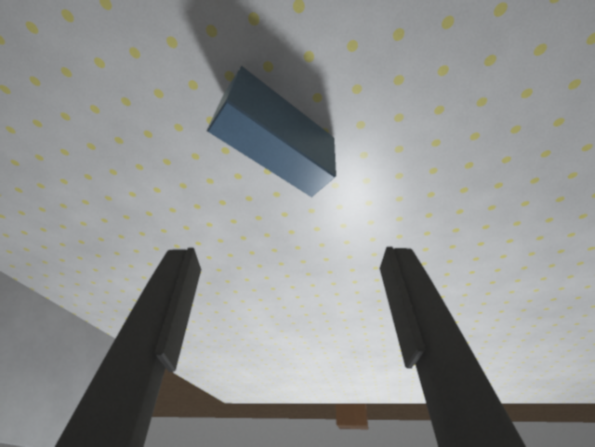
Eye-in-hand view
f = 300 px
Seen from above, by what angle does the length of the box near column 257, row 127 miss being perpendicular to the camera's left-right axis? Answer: 54 degrees
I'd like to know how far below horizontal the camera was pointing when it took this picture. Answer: 42 degrees
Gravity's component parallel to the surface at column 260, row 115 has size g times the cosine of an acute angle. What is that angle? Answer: 0 degrees
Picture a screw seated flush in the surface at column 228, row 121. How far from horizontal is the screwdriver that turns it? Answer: 90 degrees
